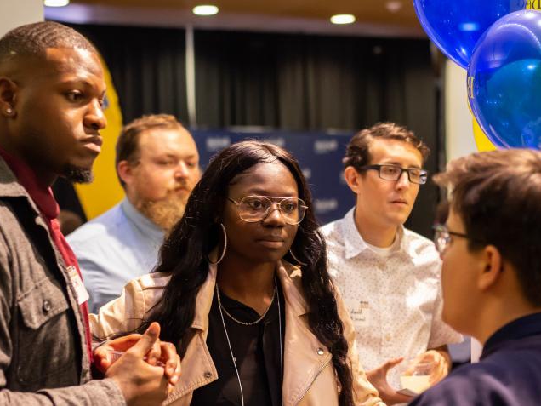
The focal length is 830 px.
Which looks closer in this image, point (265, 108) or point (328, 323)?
point (328, 323)

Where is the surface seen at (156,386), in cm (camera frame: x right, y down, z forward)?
(-23, 37, 167)

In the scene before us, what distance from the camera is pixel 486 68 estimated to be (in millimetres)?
2332

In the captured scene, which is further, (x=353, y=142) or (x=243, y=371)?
(x=353, y=142)

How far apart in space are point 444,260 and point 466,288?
0.08 meters

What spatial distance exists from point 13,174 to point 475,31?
164 centimetres

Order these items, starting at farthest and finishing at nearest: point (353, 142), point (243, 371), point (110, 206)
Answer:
point (110, 206)
point (353, 142)
point (243, 371)

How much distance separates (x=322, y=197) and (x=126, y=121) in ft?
6.03

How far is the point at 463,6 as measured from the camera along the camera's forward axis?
264 cm

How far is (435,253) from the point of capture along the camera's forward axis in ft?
10.9

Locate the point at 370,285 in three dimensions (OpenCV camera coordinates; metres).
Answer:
(0.38, 0.32, 3.18)

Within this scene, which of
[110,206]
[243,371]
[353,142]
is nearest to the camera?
[243,371]

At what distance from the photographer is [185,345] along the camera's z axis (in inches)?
82.5

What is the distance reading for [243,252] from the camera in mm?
2190

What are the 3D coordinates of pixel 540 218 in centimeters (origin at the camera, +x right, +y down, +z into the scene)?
(42, 2, 128)

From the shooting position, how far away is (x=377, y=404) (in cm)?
230

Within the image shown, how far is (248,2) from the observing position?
666cm

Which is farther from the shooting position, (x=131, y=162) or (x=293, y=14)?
(x=293, y=14)

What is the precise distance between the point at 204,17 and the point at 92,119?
560 cm

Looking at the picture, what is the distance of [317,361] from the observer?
7.14 feet

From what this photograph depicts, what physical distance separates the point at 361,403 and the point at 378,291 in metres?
0.91

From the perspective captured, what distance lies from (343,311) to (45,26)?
1151 mm

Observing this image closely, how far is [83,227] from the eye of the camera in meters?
3.63
